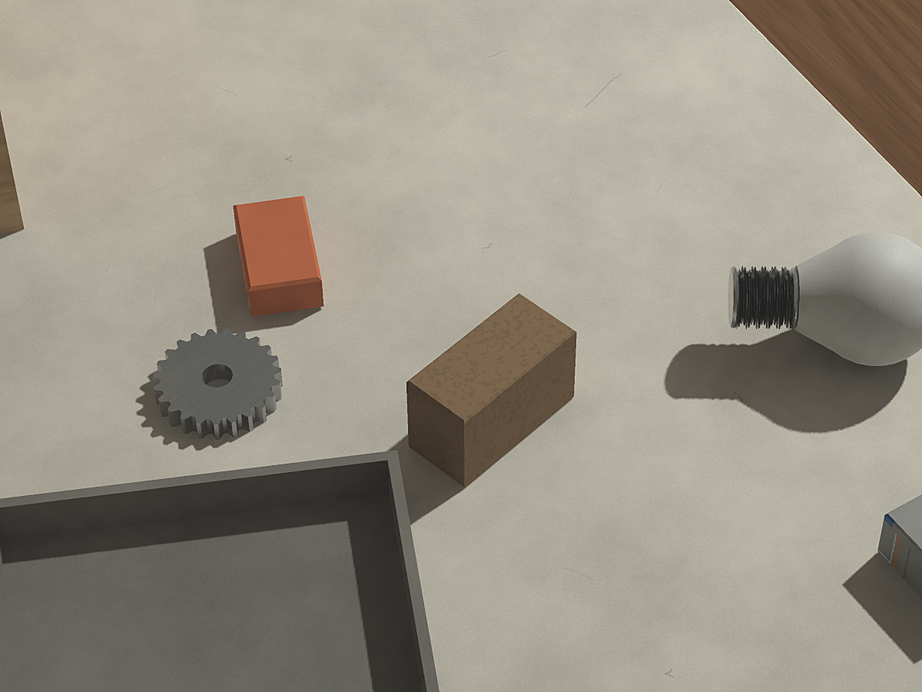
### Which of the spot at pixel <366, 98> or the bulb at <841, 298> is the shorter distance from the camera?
the bulb at <841, 298>

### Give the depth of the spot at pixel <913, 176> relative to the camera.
about 218 cm

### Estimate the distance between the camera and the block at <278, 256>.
about 99 cm

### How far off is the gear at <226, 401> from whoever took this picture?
about 95 cm

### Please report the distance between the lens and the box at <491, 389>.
about 91 cm

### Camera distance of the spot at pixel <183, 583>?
about 89 cm

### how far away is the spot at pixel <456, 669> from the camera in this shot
about 87 cm

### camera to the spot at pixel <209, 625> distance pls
about 88 cm

